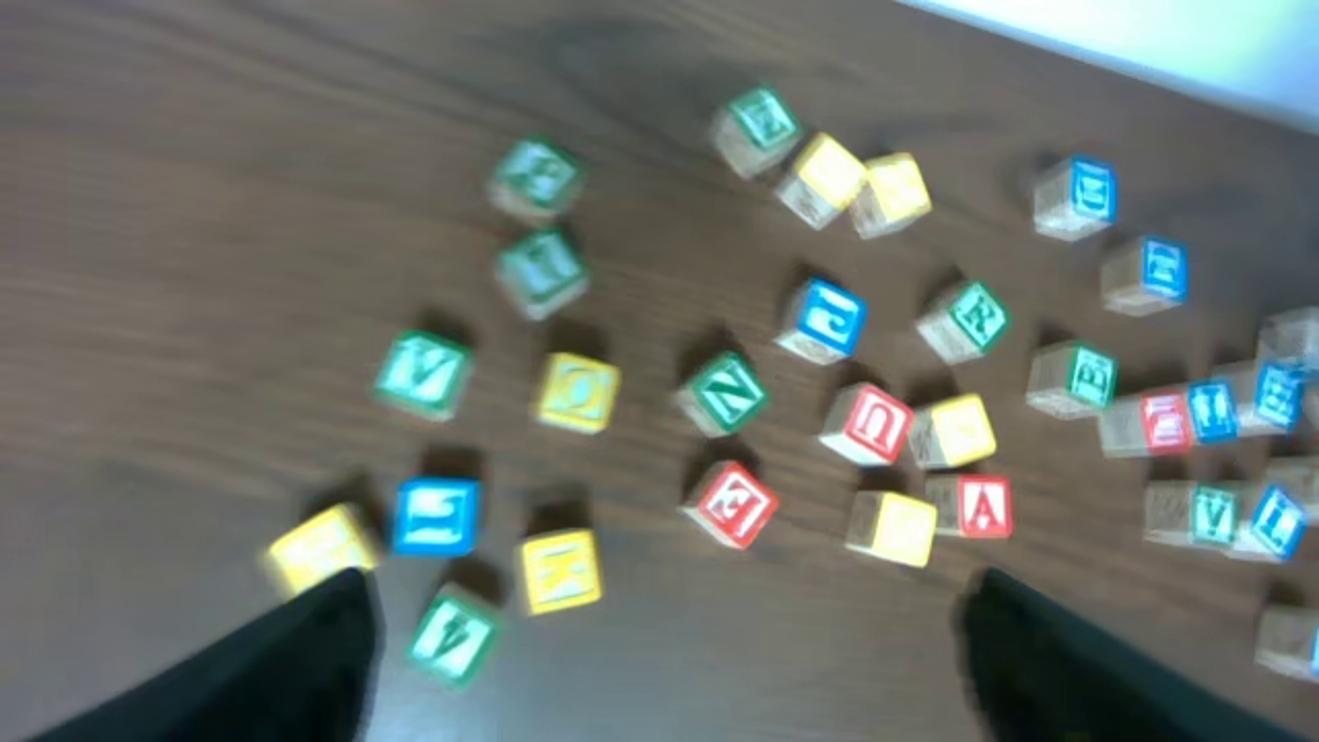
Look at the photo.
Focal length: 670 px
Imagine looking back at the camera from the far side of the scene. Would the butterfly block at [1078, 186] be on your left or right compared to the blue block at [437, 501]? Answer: left
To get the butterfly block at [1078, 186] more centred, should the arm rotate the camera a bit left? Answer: no
